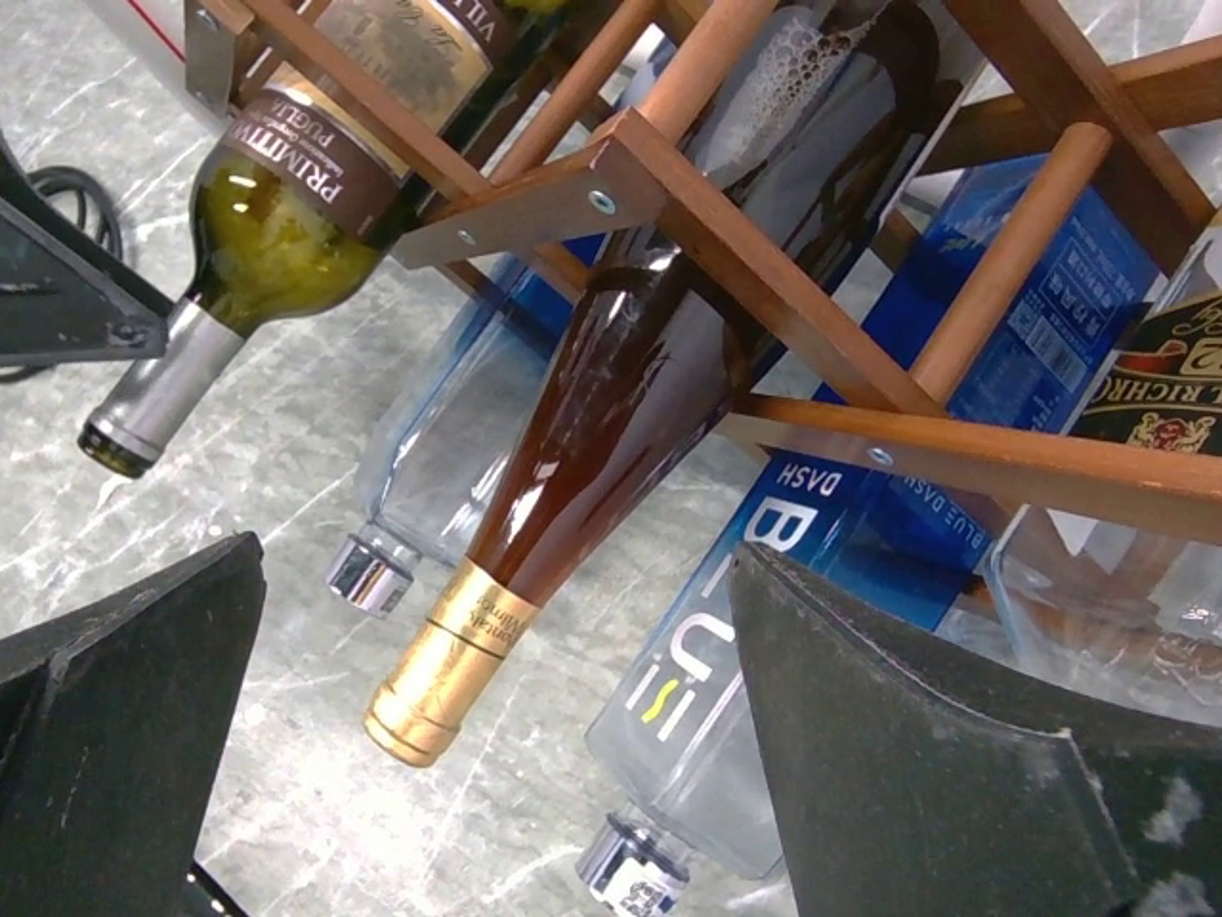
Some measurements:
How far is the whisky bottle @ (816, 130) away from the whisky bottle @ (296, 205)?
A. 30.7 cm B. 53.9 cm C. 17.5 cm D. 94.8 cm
C
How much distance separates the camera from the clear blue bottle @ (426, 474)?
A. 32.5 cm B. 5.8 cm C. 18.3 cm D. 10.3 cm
A
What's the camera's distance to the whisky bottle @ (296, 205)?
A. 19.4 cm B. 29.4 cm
B
